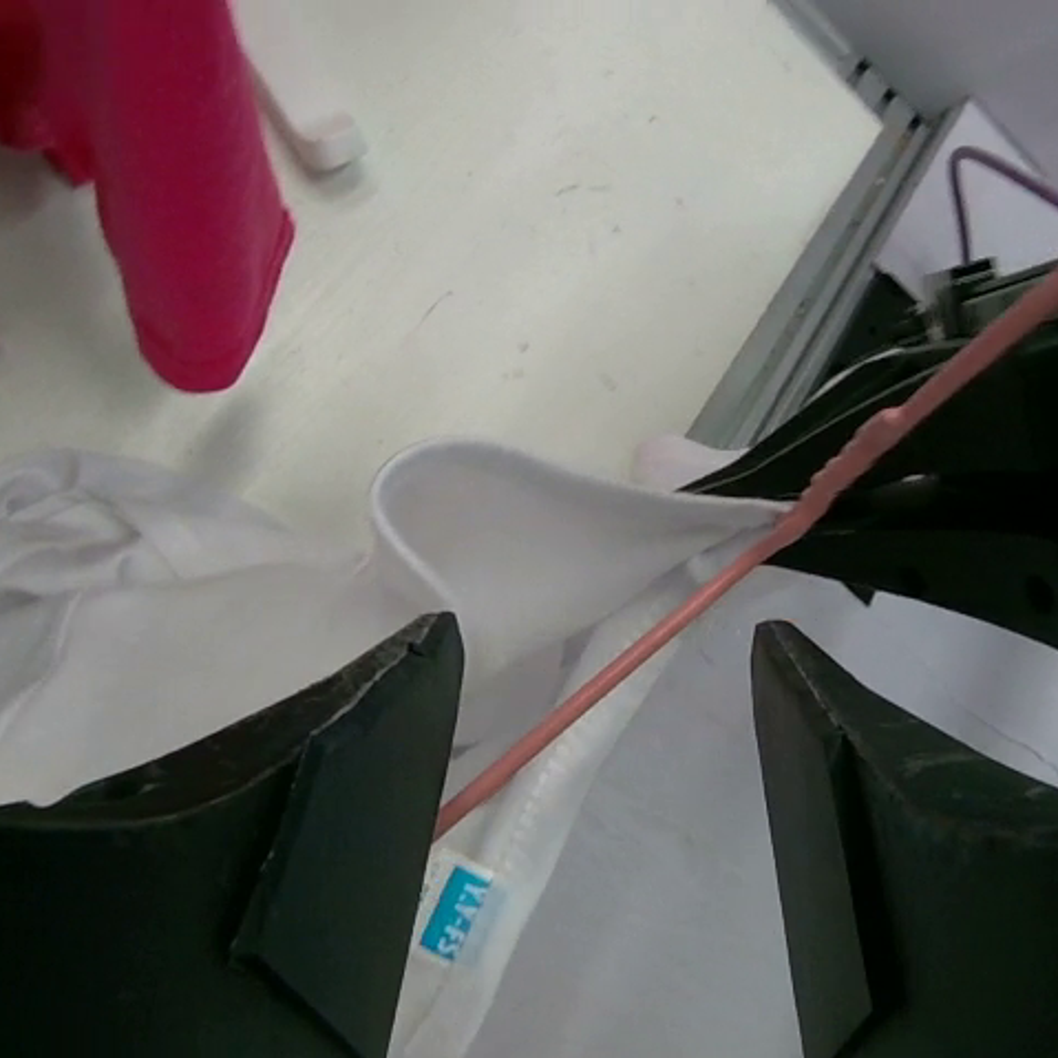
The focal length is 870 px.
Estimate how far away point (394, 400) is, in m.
0.44
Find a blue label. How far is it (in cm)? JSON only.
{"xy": [467, 889], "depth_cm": 20.4}
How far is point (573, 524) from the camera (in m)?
0.21
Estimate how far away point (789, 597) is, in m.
0.54
